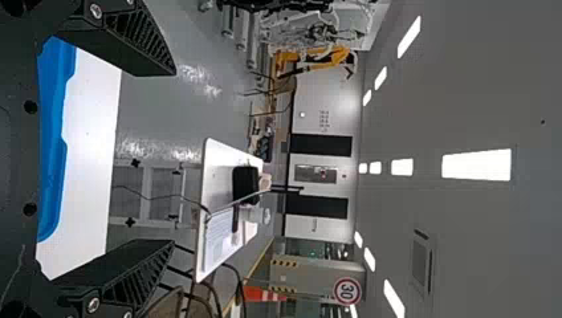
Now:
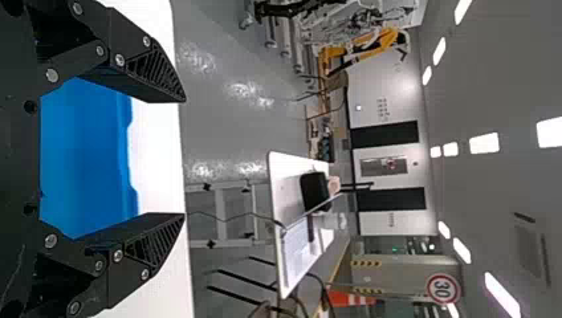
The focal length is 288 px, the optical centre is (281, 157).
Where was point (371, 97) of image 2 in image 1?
[315, 107]
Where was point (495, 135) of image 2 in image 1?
[410, 161]
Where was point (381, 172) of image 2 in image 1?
[312, 179]
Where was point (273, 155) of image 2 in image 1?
[210, 142]
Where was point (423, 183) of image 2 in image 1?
[348, 195]
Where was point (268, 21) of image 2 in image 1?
[229, 10]
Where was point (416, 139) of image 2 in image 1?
[349, 154]
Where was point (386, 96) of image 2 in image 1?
[329, 108]
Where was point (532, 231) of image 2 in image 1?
[424, 246]
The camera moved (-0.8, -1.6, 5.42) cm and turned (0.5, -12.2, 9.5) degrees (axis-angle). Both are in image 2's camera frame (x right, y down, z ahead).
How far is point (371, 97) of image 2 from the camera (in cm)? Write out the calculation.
Match in image 1: (315, 107)
Lens distortion: small
Corrected for the turn = (315, 107) rotated by (-0.5, 12.2, -9.5) degrees = (370, 97)
Disparity in x = 370 - 371 = -1 px, too small to triangulate
Depth ≈ 857.5 cm
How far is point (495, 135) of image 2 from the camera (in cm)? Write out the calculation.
Match in image 1: (410, 161)
Lens distortion: small
Corrected for the turn = (410, 161) rotated by (-0.5, 12.2, -9.5) degrees = (491, 134)
Disparity in x = 491 - 495 = -4 px, too small to triangulate
Depth ≈ 411.9 cm
